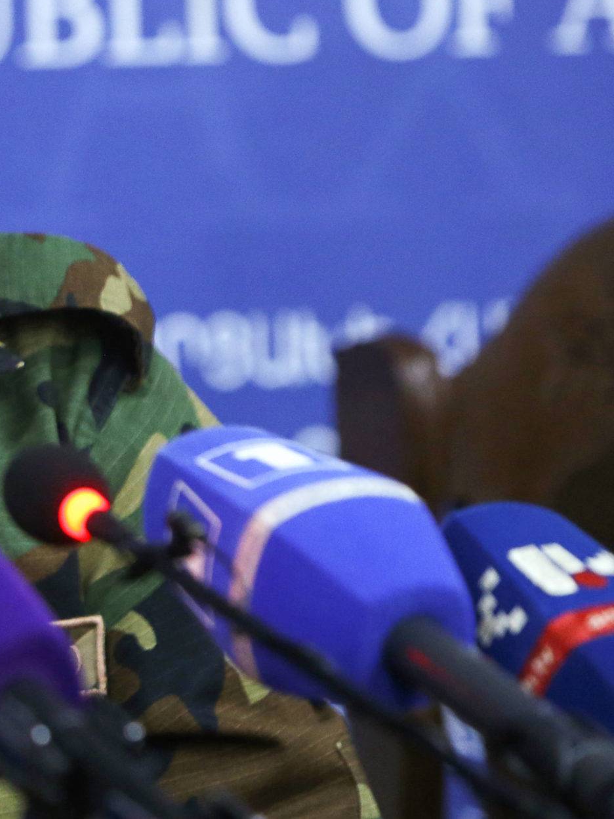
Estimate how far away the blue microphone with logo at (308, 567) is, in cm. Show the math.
Edges: (142, 511), (474, 637)
Physical span ≈ 11.9 cm
Span in the image = √((474 - 142)² + (637 - 511)²) = 355 px
Focal length ≈ 11530 px
Depth = focal length × physical span / span in the image = 11530 × 11.9 / 355 = 386.5 cm
